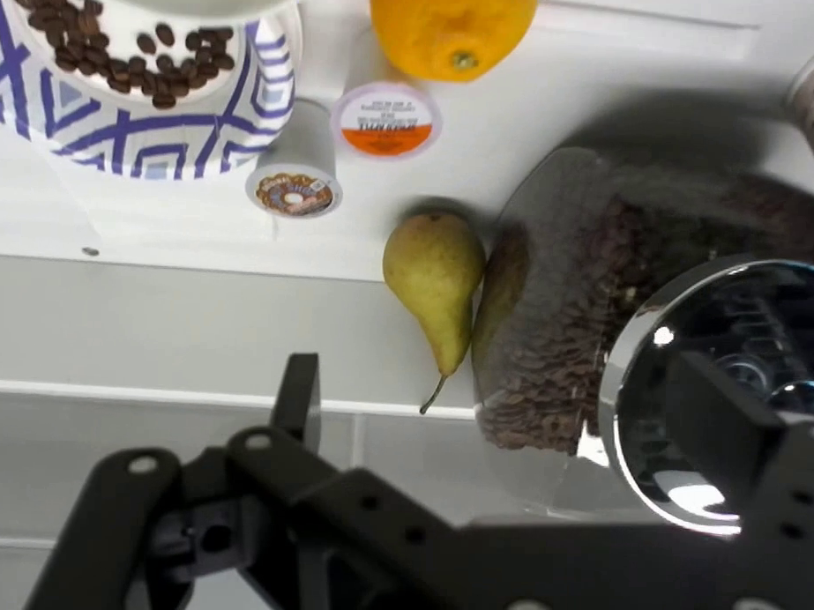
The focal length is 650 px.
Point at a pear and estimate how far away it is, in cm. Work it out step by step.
Position in the image: (434, 258)
Edge pixels: (420, 215), (461, 364)
Apparent size = √((461 − 420)² + (364 − 215)²) = 155 px
Physical size ≈ 10.4 cm
Distance = focal length × physical size / apparent size = 650 × 10.4 / 155 = 43.6 cm
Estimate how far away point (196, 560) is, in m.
0.113
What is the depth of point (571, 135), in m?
0.358
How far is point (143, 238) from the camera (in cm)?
46.8
